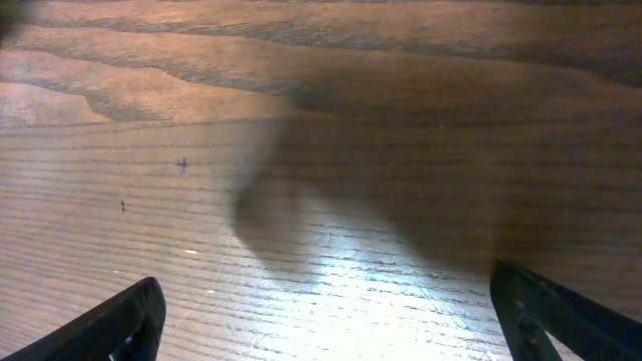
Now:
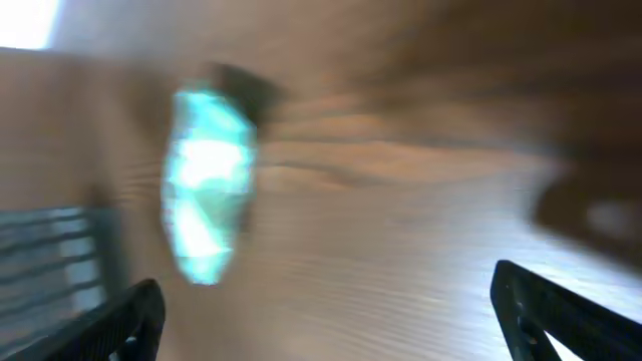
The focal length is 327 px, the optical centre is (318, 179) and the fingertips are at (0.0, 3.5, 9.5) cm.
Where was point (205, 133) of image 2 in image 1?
out of view
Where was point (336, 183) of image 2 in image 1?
[97, 113]
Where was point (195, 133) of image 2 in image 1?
out of view
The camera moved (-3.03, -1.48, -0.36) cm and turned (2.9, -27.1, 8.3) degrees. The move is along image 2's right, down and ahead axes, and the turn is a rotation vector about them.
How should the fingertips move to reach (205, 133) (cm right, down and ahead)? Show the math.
Match in image 1: out of view, so can't triangulate
Estimated depth ≈ 18.7 cm
Right of the camera = (x - centre x) × depth / focal length = (205 - 318) × 18.7 / 327 = -6.5 cm
Down from the camera = (y - centre y) × depth / focal length = (133 - 179) × 18.7 / 327 = -2.6 cm
Offset = (right, down, depth) - fingertips = (-6.5, -2.6, 18.7) - (0.0, 3.5, 9.5) = (-6.5, -6.1, 9.2) cm
Between the fingers? no
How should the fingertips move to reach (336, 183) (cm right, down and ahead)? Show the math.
Match in image 1: (97, 113)
Lens distortion: small
With the camera's turn undone = (97, 113) rotated by (-2.9, 27.1, -8.3) degrees = (274, 157)
Parallax in x = 274 - 336 = -62 px
Pixels from centre = 274 - 318 = -44 px
Depth = (focal length × move right - pixels from centre × move ahead) / parallax = (327 × (-3.03) - (-44) × (-0.36)) / (-62) = (-990.81 - 15.84) / (-62) = -1006.65 / (-62) = 16.2 cm
Right of the camera = (x - centre x) × depth / focal length = (336 - 318) × 16.2 / 327 = 0.9 cm
Down from the camera = (y - centre y) × depth / focal length = (183 - 179) × 16.2 / 327 = 0.2 cm
Offset = (right, down, depth) - fingertips = (0.9, 0.2, 16.2) - (0.0, 3.5, 9.5) = (0.9, -3.3, 6.7) cm
Between the fingers? no
